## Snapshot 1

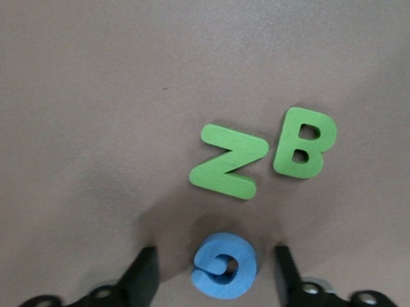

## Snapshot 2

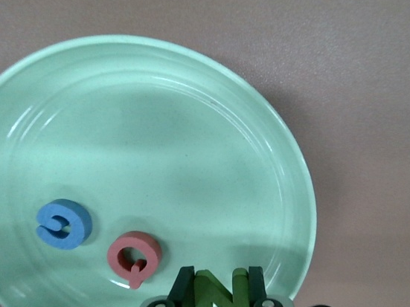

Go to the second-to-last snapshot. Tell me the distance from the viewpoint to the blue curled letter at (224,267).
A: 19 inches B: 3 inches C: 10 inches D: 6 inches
D
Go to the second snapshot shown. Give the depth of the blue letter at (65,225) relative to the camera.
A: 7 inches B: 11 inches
A
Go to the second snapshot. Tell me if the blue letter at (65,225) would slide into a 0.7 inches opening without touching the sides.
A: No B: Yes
A
